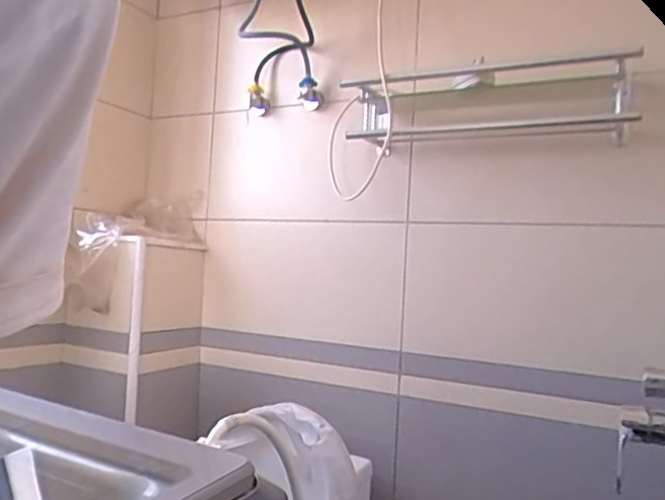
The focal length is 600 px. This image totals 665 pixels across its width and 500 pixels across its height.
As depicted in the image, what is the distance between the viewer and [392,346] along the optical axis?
1.397 metres

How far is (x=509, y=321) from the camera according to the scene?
52.62 inches

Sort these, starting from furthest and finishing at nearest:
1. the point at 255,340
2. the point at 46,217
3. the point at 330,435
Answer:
the point at 255,340, the point at 330,435, the point at 46,217

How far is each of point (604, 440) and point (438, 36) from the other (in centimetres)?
91.9

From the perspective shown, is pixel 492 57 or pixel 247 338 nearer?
pixel 492 57

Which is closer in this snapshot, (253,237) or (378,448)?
(378,448)

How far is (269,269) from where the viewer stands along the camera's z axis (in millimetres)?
1583

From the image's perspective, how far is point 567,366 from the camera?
4.023 ft

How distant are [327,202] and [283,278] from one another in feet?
0.757

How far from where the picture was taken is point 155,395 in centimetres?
156.3

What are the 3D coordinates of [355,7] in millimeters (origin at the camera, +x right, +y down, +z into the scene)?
(54, -570, 1412)

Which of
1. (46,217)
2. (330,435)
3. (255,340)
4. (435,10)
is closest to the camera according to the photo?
(46,217)

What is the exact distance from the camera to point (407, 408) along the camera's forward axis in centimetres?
137.0

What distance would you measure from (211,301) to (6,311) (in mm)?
1383

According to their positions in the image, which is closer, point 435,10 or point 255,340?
point 435,10

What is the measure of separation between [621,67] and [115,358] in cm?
124.3

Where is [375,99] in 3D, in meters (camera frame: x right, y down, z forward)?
(0.094, -0.329, 1.315)

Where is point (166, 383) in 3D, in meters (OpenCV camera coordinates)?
(-0.437, 0.349, 1.576)

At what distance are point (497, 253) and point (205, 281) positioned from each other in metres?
0.769

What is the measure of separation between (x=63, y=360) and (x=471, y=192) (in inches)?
41.50

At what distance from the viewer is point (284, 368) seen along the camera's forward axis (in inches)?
60.54

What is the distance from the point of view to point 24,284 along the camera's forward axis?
0.253 meters

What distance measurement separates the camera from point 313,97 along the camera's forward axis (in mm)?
1487
